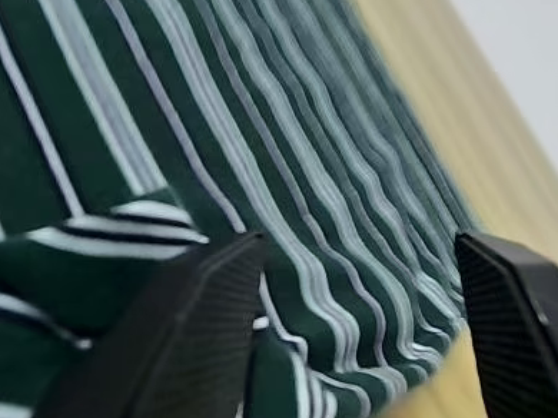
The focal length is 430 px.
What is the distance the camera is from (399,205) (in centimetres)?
25.8

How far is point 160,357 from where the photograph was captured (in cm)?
6.0

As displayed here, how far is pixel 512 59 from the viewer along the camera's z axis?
0.55m

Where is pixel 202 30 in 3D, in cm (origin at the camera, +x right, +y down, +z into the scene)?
(-3.6, -8.5, 21.1)

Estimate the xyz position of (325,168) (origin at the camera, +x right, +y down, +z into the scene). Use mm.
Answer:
(25, -21, 226)

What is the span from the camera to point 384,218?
238mm

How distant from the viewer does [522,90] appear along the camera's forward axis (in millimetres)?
546

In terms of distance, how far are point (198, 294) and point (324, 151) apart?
0.572 feet

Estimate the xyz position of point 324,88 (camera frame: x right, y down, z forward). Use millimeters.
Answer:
(28, -75, 268)

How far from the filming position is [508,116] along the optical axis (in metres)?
0.52

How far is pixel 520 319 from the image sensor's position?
6.2 centimetres

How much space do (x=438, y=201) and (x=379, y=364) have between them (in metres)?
0.16

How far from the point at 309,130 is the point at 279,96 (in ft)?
0.08

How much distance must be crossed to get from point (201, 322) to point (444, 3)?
23.33 inches

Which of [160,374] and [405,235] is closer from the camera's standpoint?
[160,374]

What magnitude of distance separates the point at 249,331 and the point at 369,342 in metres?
0.10

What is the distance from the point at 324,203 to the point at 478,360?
0.14 meters

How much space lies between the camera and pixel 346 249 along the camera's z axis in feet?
0.68

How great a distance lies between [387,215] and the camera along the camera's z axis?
242 mm
